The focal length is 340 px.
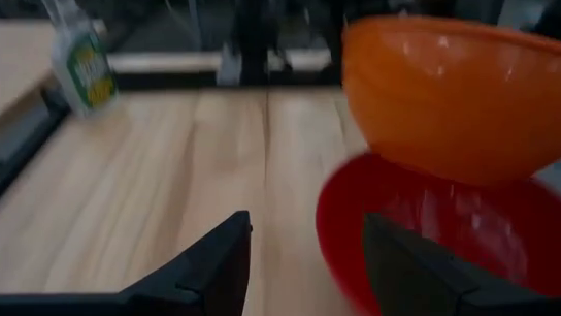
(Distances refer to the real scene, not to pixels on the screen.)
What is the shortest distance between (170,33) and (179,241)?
3.256 meters

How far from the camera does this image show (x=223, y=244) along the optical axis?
0.078 m

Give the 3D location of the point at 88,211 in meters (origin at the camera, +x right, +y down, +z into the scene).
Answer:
(-0.272, 0.075, 0.469)

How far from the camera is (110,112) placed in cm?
67.7

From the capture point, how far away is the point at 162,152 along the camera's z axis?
575mm

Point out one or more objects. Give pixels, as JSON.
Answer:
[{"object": "orange bowl", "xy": [468, 95]}]

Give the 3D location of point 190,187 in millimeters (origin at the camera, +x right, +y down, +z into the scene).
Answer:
(-137, 45, 505)

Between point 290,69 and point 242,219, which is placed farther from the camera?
point 290,69

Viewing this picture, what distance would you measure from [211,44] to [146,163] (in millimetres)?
2683

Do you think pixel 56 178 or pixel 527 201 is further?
pixel 56 178

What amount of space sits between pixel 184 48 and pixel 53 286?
2.912m

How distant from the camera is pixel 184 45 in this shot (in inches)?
119.68

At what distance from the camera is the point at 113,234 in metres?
0.436

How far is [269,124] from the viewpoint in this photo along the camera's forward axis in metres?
0.637

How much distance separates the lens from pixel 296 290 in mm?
373

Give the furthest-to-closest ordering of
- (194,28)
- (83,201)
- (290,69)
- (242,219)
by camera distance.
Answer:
(194,28)
(290,69)
(83,201)
(242,219)

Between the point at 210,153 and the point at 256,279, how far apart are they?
25.5cm

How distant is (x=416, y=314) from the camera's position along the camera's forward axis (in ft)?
0.239
